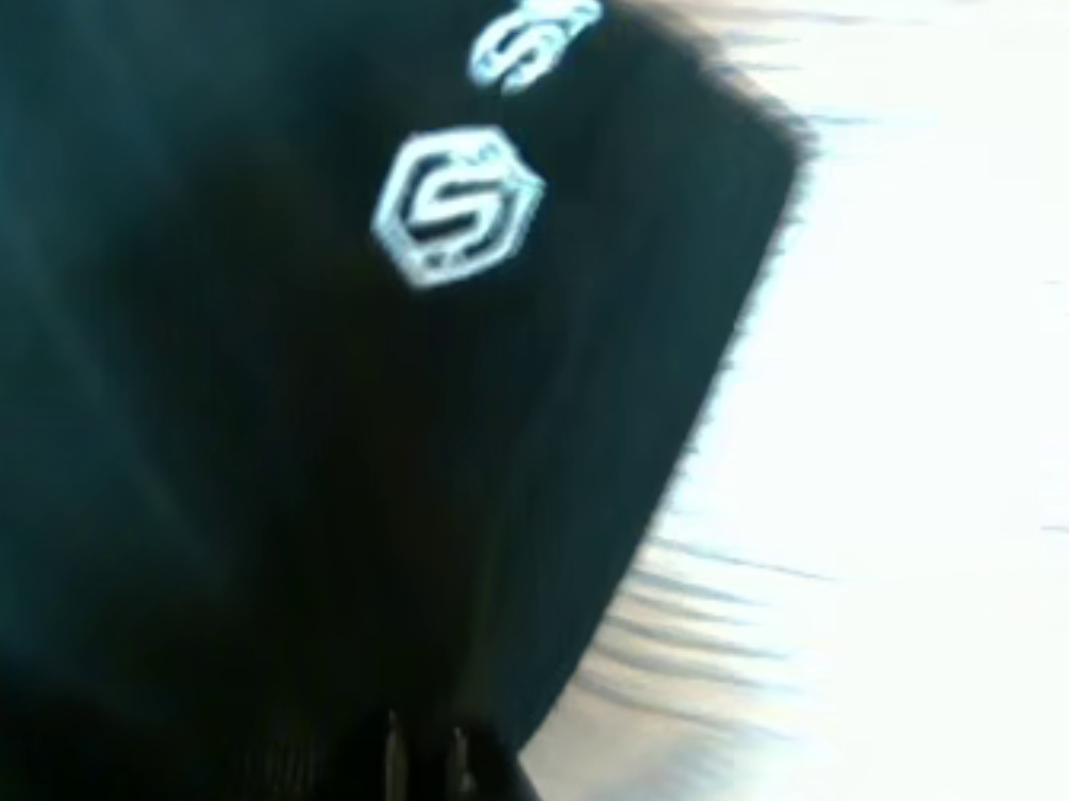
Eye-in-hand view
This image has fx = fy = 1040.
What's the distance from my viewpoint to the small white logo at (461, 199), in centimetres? Looks like 14.8 cm.
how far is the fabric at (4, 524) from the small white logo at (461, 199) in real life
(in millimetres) Close to 90 mm.
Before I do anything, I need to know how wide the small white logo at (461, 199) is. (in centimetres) Just about 2.3 cm.
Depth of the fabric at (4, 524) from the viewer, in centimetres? 16.6 cm from the camera.
